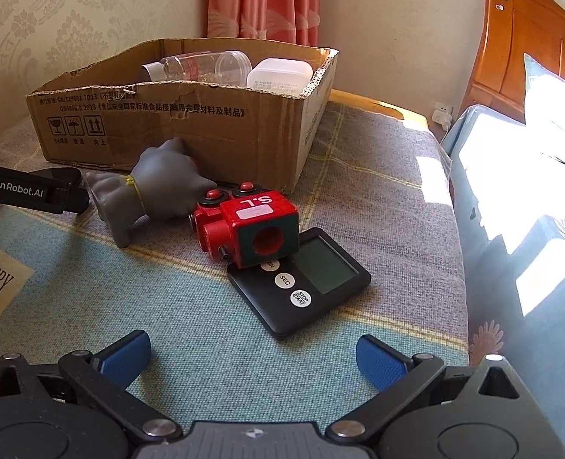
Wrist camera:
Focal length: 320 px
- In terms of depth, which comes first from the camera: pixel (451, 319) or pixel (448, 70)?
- pixel (451, 319)
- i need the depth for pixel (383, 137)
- 34.7 cm
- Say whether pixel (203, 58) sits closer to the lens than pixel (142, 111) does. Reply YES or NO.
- NO
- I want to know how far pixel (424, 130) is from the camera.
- 38.6 cm
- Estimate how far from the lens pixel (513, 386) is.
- 6.3 cm
